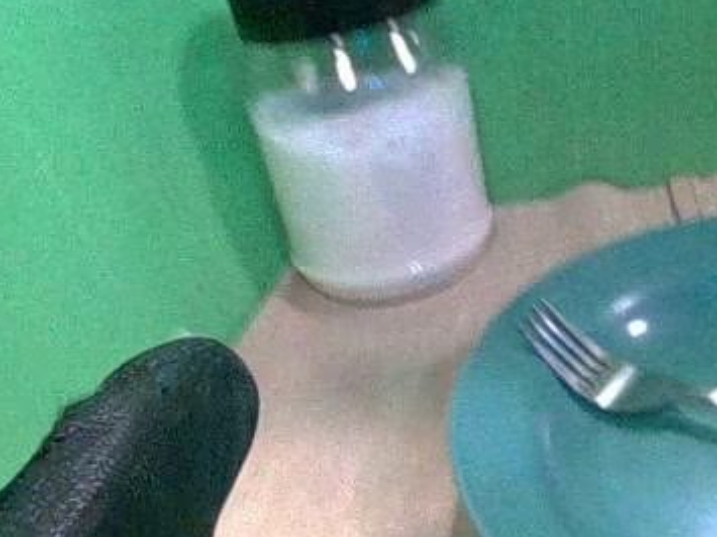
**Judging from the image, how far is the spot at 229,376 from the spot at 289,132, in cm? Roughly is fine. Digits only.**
30

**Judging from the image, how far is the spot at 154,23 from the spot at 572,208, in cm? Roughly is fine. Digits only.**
23

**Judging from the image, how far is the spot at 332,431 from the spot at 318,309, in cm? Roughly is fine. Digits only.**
10

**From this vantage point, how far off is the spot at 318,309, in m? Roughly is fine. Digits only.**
0.42

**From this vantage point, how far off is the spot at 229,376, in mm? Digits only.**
94

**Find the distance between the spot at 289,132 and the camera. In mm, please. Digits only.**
381

